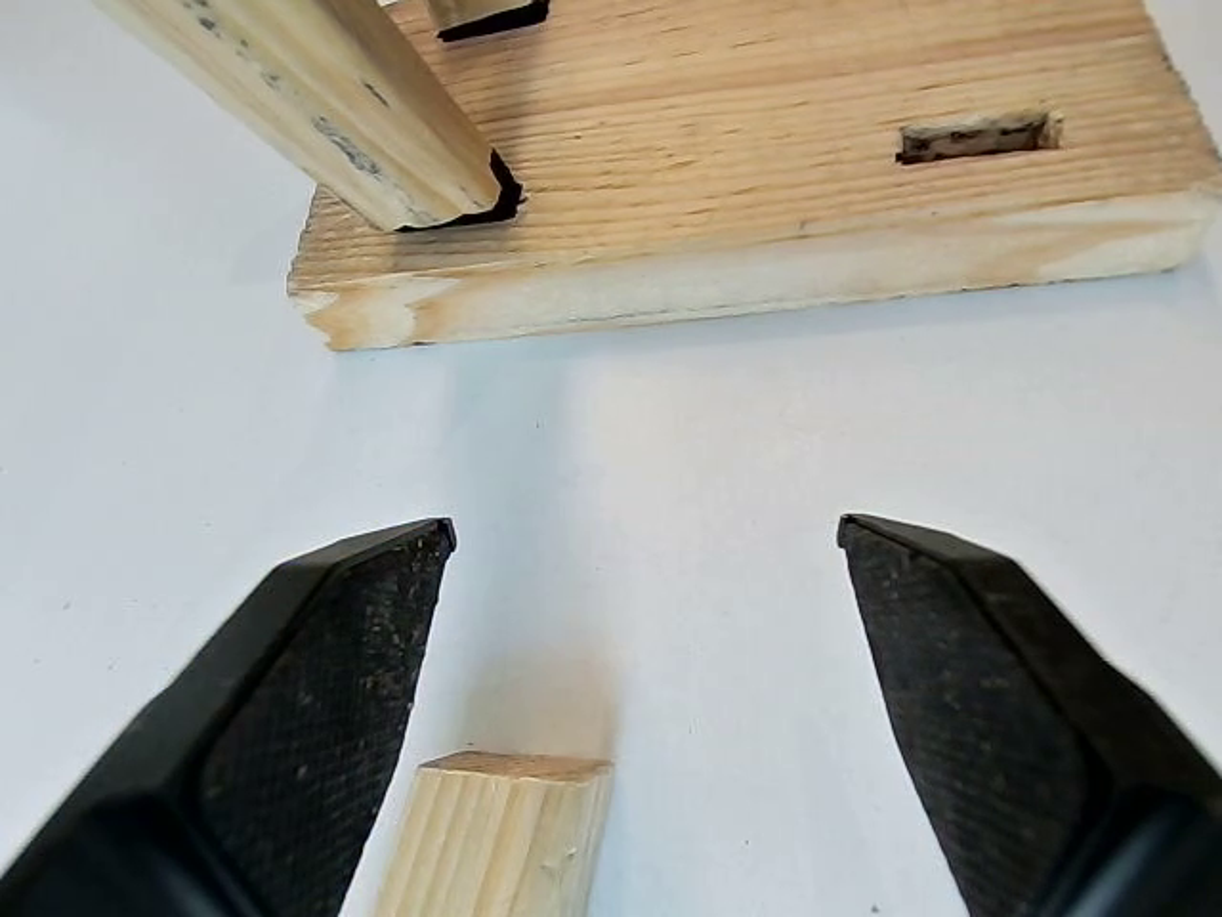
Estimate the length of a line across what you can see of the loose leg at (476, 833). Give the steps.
Real span ≈ 3.9 cm
Edge pixels: (400, 833), (600, 833)
Apparent span = 600 - 400 = 200 px
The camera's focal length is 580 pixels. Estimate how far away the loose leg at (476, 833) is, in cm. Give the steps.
Depth = focal length * real span / apparent span = 580 * 3.9 / 200 = 11.3 cm
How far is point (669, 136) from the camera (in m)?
0.15
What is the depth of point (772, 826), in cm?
11.5
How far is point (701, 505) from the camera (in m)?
0.14
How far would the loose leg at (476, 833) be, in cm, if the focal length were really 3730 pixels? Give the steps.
Depth = focal length * real span / apparent span = 3730 * 3.9 / 200 = 72.7 cm
